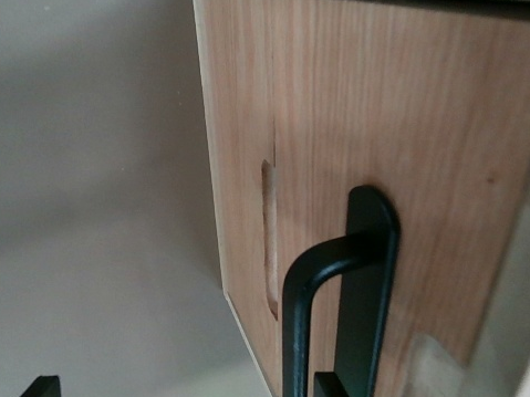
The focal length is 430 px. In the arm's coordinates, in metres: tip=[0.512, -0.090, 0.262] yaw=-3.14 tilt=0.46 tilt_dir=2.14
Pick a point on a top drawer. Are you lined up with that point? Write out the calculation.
Top drawer: at (435, 139)
Going straight down, the gripper lands at: (124, 133)
Error right in the image ≈ 0.070 m
Error up in the image ≈ 0.088 m
Image right, in the arm's axes = (cos(yaw), sin(yaw)) = (cos(-3.14), sin(-3.14)) = (-1.000, -0.002)
Image up, in the arm's axes = (-sin(yaw), cos(yaw)) = (0.002, -1.000)
Move = error right * image right + error up * image up = 0.070 * (-1.000, -0.002) + 0.088 * (0.002, -1.000) = (-0.070, -0.088) m
Target = tip + move = (0.512, -0.090) + (-0.070, -0.088) = (0.442, -0.178) m
Distance to move = sqrt((-0.070)^2 + (-0.088)^2) = 0.112 m
Lined up (within 0.02 m)? 0.112 >= 0.02, so no
